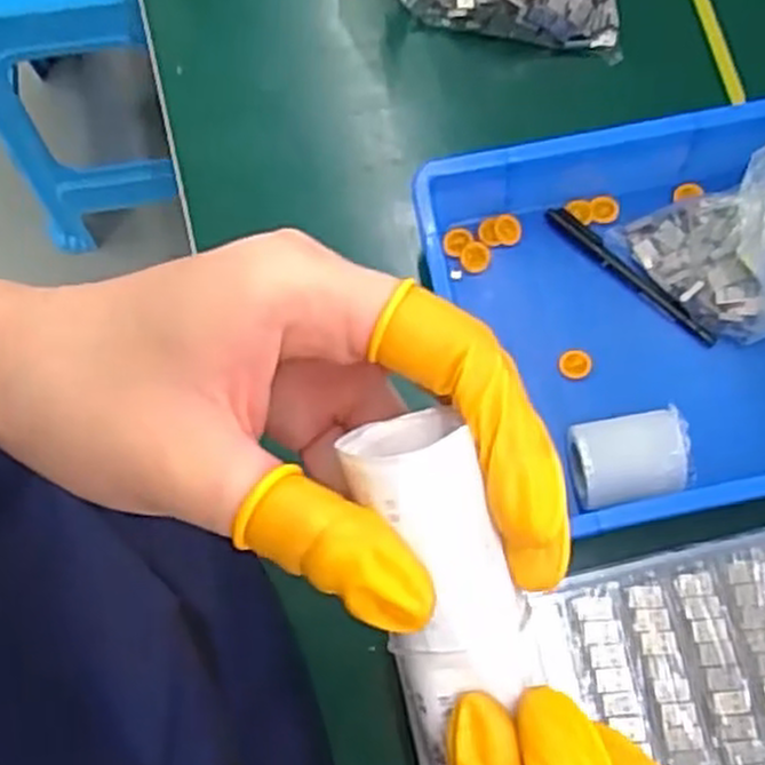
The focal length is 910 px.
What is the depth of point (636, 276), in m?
0.590
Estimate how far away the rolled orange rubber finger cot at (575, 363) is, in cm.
59.0
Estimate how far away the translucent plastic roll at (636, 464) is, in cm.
54.5
